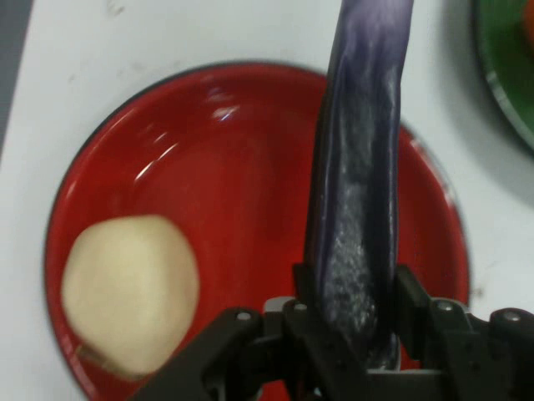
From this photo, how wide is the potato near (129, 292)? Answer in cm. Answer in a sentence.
The potato near (129, 292) measures 7.3 cm across.
